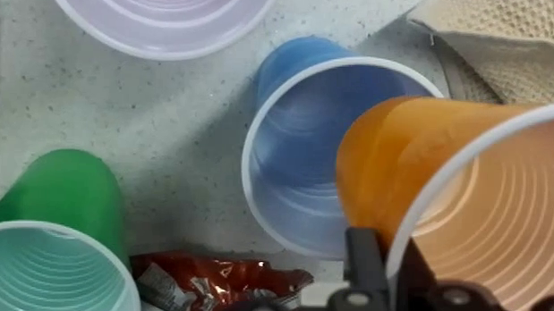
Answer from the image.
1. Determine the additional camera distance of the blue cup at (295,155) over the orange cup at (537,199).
13.3 cm.
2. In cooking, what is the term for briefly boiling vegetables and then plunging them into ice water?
Blanching
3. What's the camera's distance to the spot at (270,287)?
38.8 cm.
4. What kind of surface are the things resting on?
A pale, speckled countertop
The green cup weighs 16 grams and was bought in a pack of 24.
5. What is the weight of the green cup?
The green cup weighs 16 grams.
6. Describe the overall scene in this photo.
Plastic cups in orange, blue, green and pale purple are seen from close up, with the orange one at the dark gripper in front of the blue one. A shiny reddish-brown wrapper lies near the bottom, and a beige textured cloth is in the upper right corner.
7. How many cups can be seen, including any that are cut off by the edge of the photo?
There are four cups.
